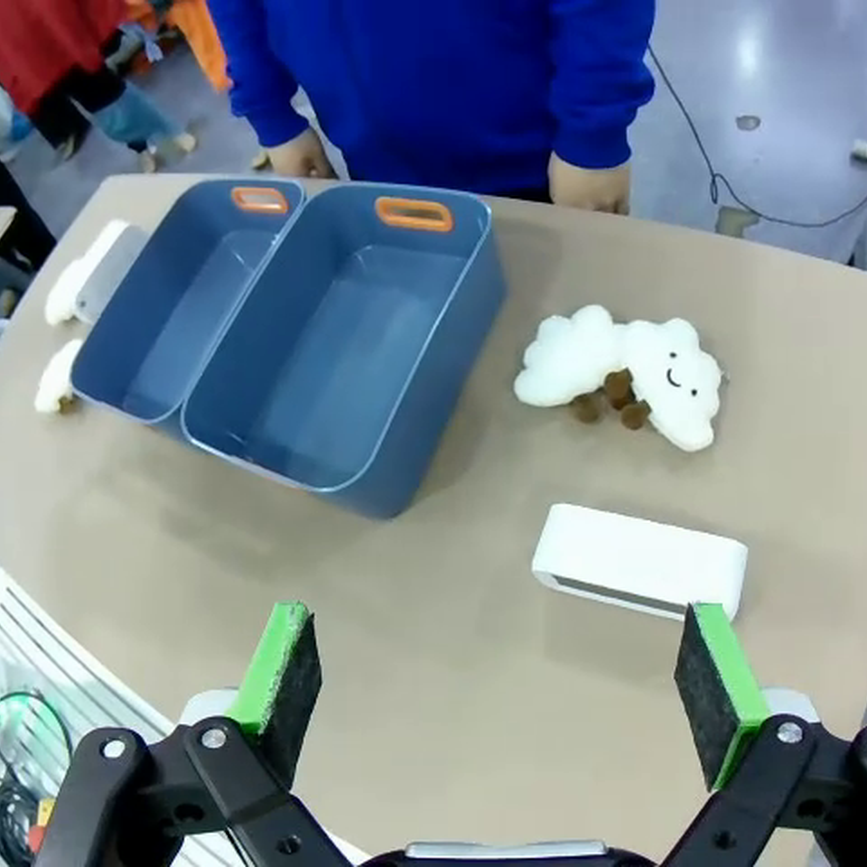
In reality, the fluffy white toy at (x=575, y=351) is 3.7 in wide.
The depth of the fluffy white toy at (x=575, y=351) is 20.0 in.
